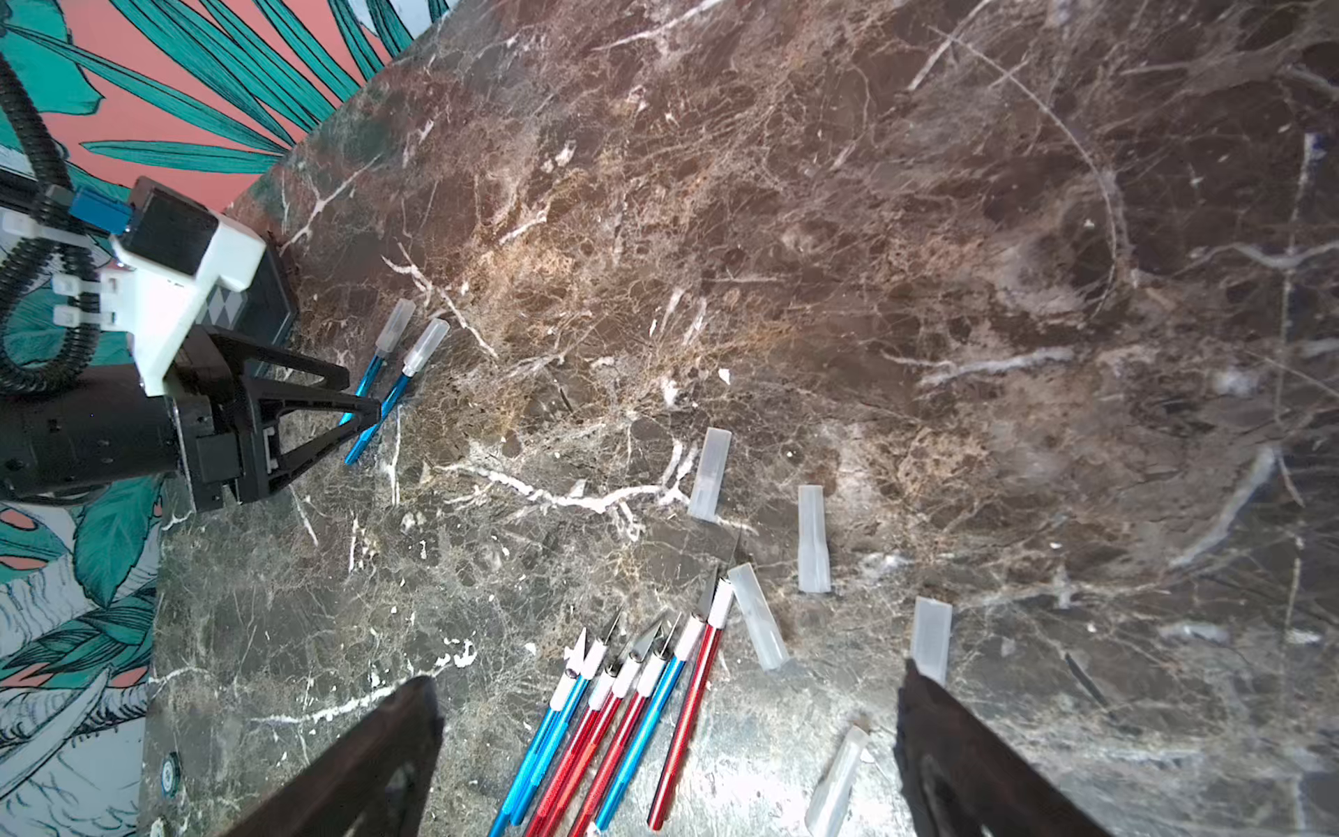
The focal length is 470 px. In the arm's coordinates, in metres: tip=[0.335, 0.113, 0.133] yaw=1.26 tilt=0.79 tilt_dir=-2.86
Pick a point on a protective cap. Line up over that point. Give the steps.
Protective cap: pixel (434, 333)
Where the gripper would land: (807, 603)
Error right in the image: about -0.247 m
Error up in the image: about 0.150 m
Image right, in the arm's axes = (cos(yaw), sin(yaw)) = (cos(1.26), sin(1.26)) = (0.306, 0.952)
Image up, in the arm's axes = (-sin(yaw), cos(yaw)) = (-0.952, 0.306)
Move = error right * image right + error up * image up = -0.247 * (0.306, 0.952) + 0.150 * (-0.952, 0.306) = (-0.218, -0.189) m
New position = tip + move = (0.335, 0.113) + (-0.218, -0.189) = (0.117, -0.076) m
Distance to move = sqrt((-0.218)^2 + (-0.189)^2) = 0.289 m
Lined up to begin with (within 0.02 m)? 0.289 >= 0.02, so no
